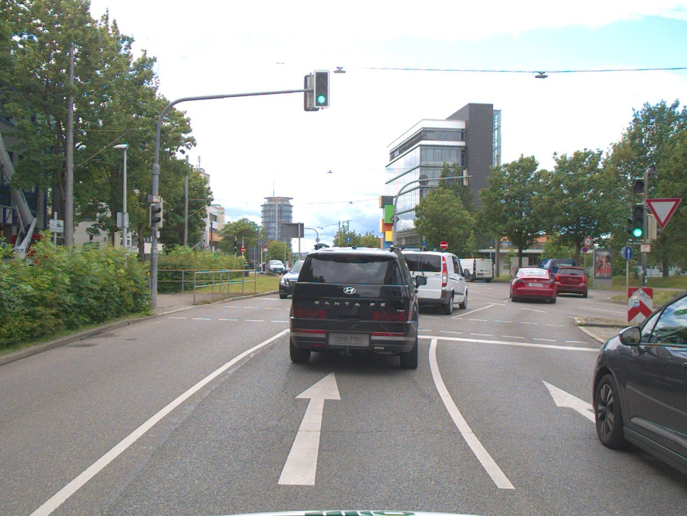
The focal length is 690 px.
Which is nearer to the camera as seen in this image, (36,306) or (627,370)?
(627,370)

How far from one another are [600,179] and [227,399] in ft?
155

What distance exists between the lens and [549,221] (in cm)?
5161

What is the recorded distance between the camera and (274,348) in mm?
12146

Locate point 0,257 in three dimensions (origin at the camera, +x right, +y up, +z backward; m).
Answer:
(-5.50, 0.00, -10.95)

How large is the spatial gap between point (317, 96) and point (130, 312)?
7426mm

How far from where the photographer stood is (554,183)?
51059 millimetres

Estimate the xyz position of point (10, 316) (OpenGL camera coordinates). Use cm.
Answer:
(-541, -91, -1111)

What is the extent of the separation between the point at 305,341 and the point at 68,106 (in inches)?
1221

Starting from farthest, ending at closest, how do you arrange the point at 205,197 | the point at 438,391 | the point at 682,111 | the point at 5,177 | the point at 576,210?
1. the point at 205,197
2. the point at 682,111
3. the point at 576,210
4. the point at 5,177
5. the point at 438,391

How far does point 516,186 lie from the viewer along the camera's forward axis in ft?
185

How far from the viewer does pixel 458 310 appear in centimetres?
2378

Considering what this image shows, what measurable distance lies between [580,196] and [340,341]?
4330cm

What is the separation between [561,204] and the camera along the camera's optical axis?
4958 cm

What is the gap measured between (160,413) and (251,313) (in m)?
12.6

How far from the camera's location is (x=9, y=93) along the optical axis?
31421mm

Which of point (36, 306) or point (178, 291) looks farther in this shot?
point (178, 291)

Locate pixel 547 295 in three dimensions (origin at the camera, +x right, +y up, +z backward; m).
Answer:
(8.44, -1.48, -28.99)

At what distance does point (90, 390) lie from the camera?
8317 mm

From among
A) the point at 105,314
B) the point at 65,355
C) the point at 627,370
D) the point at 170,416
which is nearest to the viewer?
the point at 627,370

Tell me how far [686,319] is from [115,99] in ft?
114

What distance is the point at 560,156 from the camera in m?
52.0

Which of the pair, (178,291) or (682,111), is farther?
(682,111)
